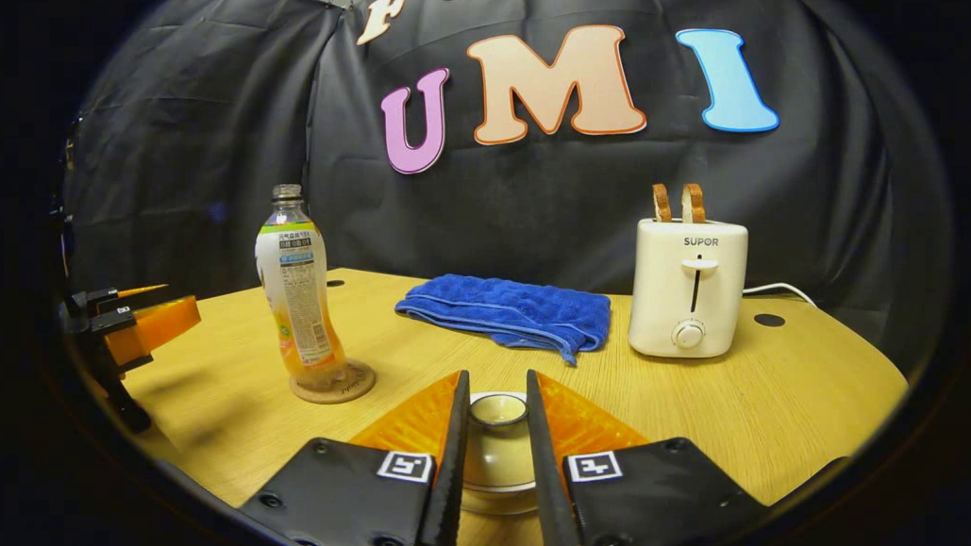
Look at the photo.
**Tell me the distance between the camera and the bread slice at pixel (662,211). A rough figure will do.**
355 millimeters

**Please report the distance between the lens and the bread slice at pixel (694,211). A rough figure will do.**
337 millimeters

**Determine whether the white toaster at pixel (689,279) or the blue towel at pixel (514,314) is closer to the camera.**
the white toaster

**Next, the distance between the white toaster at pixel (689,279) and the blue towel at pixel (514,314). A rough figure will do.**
237 millimeters

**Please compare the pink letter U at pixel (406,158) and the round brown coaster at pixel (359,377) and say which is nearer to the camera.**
the round brown coaster

